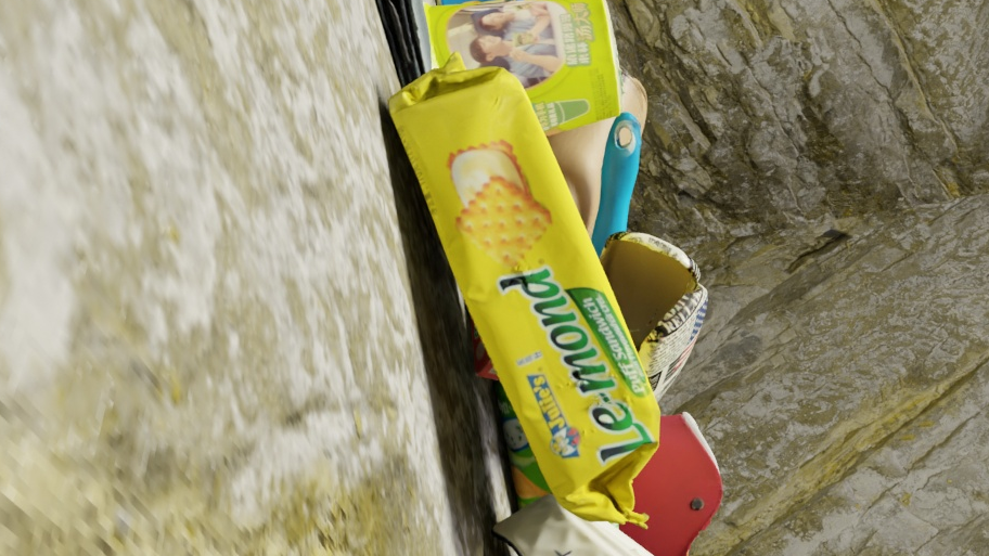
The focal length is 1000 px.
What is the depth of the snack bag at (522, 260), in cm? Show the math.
Edge pixels: (444, 65), (639, 525)
Real size ≈ 26.5 cm
Apparent size = √((639 − 444)² + (525 − 65)²) = 500 px
Distance = focal length × real size ÷ apparent size = 1000 × 26.5 ÷ 500 = 53.0 cm
